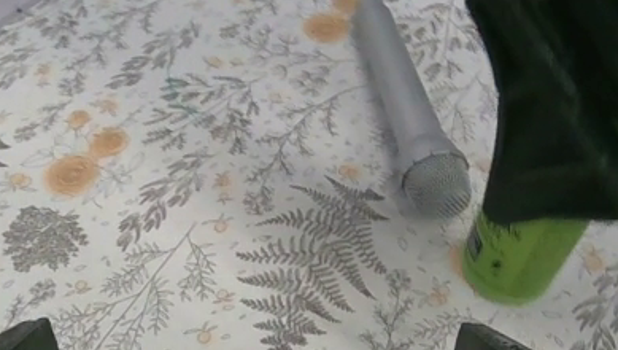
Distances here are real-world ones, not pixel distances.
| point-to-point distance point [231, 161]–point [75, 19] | 8.9 inches |
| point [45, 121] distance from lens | 22.0 inches |
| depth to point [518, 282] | 14.3 inches |
